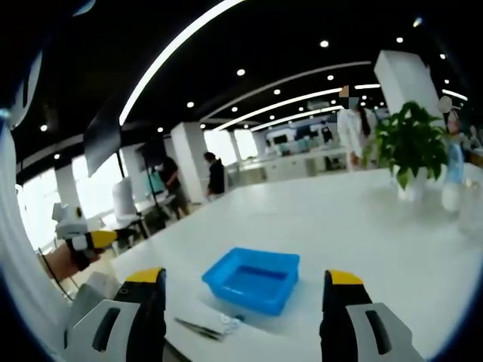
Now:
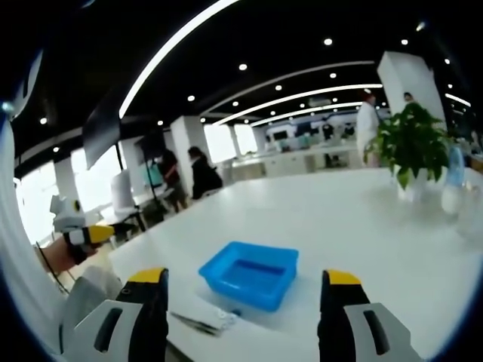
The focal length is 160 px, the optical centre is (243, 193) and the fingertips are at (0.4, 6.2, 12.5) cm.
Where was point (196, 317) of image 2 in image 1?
[200, 323]
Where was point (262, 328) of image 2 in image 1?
[265, 332]
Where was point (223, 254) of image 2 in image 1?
[225, 260]
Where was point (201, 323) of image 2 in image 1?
[205, 329]
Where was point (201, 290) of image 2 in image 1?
[204, 296]
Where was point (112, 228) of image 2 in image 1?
[115, 233]
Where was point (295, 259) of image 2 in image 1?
[297, 263]
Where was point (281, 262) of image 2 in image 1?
[283, 267]
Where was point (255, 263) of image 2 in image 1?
[257, 269]
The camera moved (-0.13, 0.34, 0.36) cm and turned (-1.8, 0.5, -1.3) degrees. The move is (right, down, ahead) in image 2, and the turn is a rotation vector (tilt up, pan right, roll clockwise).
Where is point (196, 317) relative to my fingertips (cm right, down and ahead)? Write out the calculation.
In image 1: (200, 323)
Lens distortion: too large to triangulate
Estimated depth ≈ 22.0 cm
Right of the camera ≈ -8.7 cm
Down from the camera ≈ 23.1 cm
Offset = (right, down, depth) − fingertips = (-8.7, 23.1, 22.0) − (0.4, 6.2, 12.5) = (-9.1, 16.9, 9.5) cm
Is that point where the fingertips would close? no
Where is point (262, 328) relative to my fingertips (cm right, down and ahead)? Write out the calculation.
In image 1: (265, 332)
Lens distortion: too large to triangulate
Estimated depth ≈ 18.2 cm
Right of the camera ≈ 2.9 cm
Down from the camera ≈ 21.1 cm
Offset = (right, down, depth) − fingertips = (2.9, 21.1, 18.2) − (0.4, 6.2, 12.5) = (2.5, 14.9, 5.7) cm
Is that point where the fingertips would close? no
